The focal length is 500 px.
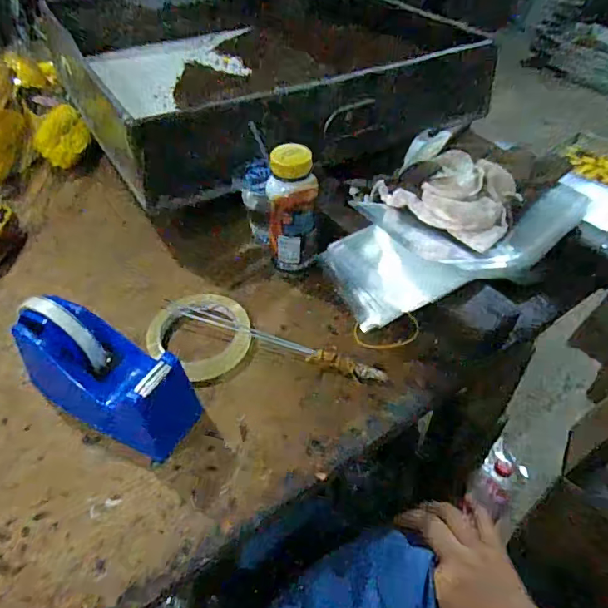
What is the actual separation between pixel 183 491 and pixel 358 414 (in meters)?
0.16

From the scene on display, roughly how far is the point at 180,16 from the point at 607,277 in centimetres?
90.1

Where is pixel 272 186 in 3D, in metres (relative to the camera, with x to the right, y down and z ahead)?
(-0.031, -0.115, 0.485)

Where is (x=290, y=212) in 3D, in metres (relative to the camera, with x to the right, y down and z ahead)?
(-0.014, -0.093, 0.502)

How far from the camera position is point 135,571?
35.4 centimetres

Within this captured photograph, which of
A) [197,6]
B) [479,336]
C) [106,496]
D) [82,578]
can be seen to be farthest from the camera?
[197,6]

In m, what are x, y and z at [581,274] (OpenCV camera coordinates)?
(0.298, -0.032, 0.540)

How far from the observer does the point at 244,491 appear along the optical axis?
39.1cm

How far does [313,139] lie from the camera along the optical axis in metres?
0.58

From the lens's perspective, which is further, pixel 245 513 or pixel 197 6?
pixel 197 6

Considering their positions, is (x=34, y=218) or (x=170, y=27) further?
(x=170, y=27)

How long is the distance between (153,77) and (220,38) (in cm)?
24.5

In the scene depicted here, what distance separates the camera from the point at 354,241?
0.53 metres

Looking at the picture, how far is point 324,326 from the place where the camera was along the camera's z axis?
506 millimetres

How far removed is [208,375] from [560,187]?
435mm

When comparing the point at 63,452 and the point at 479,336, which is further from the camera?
the point at 479,336

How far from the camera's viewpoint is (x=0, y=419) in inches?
17.22

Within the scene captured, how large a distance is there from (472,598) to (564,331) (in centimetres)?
28.5

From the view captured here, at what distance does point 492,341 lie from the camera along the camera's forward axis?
1.598 feet

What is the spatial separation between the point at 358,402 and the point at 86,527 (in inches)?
9.40

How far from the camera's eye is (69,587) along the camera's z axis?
1.134 feet

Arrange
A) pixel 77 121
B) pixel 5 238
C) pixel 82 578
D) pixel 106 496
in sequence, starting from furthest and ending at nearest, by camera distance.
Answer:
pixel 77 121 → pixel 5 238 → pixel 106 496 → pixel 82 578

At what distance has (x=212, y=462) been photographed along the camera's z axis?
407mm
